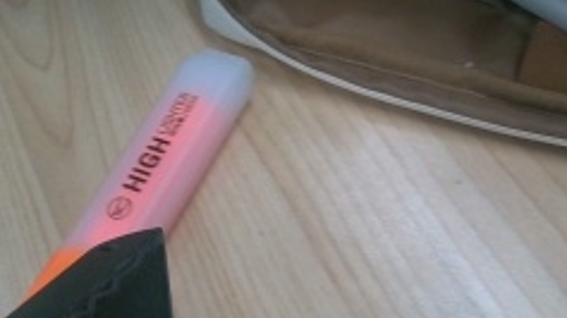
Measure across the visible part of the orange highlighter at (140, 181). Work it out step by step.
Real span ~ 2.3 cm
Edge pixels: (116, 165), (181, 209)
Span in pixels = sqrt((181 - 116)**2 + (209 - 165)**2) = 78 px
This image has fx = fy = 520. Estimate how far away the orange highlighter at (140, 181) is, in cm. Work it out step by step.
Distance from the camera = focal length * real span / span in pixels = 520 * 2.3 / 78 = 15.3 cm
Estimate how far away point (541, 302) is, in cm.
14.3
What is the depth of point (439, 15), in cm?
18.5
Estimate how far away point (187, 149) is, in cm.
15.9
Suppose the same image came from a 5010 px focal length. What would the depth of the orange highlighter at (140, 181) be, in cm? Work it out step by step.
Distance from the camera = focal length * real span / span in pixels = 5010 * 2.3 / 78 = 147.7 cm
